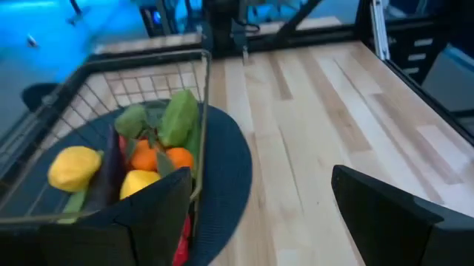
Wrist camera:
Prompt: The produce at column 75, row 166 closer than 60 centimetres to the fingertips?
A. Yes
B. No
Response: A

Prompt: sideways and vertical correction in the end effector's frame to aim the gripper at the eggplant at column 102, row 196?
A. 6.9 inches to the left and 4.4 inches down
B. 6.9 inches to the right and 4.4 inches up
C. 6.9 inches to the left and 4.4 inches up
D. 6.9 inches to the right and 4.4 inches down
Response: A

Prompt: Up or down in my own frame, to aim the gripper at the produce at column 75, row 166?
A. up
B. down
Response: B

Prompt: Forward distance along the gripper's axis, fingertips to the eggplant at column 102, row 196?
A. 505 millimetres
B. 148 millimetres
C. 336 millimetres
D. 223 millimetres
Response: B

